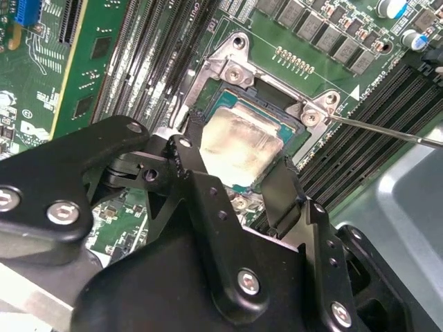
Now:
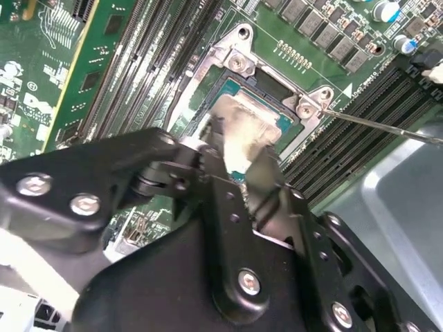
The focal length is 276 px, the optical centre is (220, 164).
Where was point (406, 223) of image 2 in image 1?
[429, 231]
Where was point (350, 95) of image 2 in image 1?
[358, 98]
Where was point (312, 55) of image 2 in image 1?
[314, 59]
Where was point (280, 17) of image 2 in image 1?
[277, 23]
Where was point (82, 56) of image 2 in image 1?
[71, 81]
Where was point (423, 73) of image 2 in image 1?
[437, 70]
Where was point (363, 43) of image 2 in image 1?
[369, 42]
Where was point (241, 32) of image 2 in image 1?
[236, 41]
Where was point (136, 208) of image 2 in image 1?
[143, 226]
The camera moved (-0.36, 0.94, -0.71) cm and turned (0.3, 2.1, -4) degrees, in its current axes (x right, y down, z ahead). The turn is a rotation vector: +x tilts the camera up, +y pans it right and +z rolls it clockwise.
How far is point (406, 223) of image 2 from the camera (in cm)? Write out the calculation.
Match in image 1: (429, 231)
Lens distortion: small
Without the rotation = (429, 231) rotated by (-0.3, -2.1, 4) degrees = (409, 244)
Shift in y = 244 - 223 = 21 px
Pixels from centre = 244 - 164 = 80 px
Depth = (focal length · move down - pixels from centre · move ahead) / shift = (276 · 0.94 - 80 · (-0.71)) / 21 = (259.44 - (-56.8)) / 21 = 316.24 / 21 = 15.1 cm
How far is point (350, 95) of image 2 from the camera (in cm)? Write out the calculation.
Match in image 1: (358, 98)
Lens distortion: small
Without the rotation = (358, 98) rotated by (-0.3, -2.1, 4) degrees = (350, 110)
Shift in y = 110 - 95 = 15 px
Pixels from centre = 110 - 164 = -54 px
Depth = (focal length · move down - pixels from centre · move ahead) / shift = (276 · 0.94 - (-54) · (-0.71)) / 15 = (259.44 - 38.34) / 15 = 221.1 / 15 = 14.7 cm
